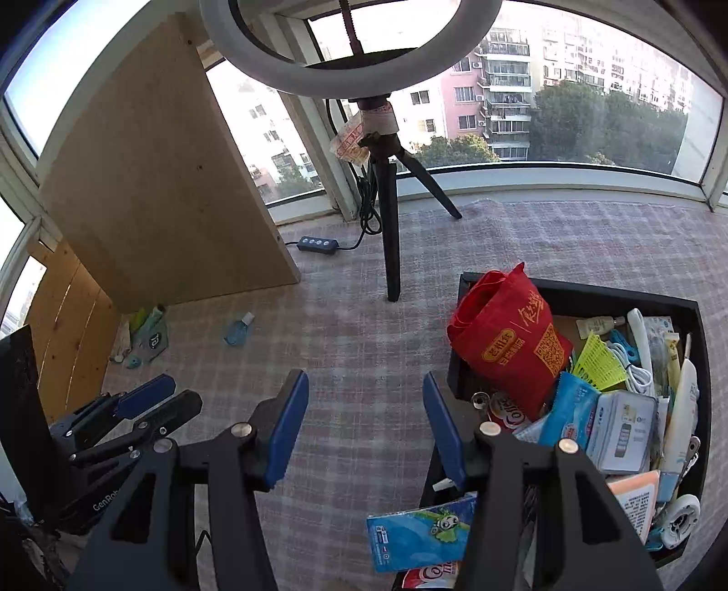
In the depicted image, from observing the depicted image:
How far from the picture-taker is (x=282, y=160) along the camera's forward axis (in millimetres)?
382

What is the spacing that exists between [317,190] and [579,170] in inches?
17.94

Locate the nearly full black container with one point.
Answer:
(701,363)

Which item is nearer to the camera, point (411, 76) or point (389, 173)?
point (411, 76)

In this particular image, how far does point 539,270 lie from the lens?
287 mm

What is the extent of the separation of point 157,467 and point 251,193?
0.959 feet

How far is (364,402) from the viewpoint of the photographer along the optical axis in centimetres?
27.6

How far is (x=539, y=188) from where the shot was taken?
34.3cm

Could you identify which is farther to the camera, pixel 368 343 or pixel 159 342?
pixel 159 342

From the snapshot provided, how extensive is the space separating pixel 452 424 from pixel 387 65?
0.761 ft

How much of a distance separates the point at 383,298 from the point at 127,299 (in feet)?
1.860

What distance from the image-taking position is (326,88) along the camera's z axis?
0.576 feet

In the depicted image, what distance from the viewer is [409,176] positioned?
0.412 metres

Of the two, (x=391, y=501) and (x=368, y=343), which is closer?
(x=391, y=501)

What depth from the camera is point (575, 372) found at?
0.618 feet

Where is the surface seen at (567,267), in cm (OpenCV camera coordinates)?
(25.3, -4.6, 27.6)

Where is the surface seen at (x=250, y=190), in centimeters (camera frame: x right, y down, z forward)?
(-12.6, -12.7, 27.6)

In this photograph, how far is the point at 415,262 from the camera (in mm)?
345
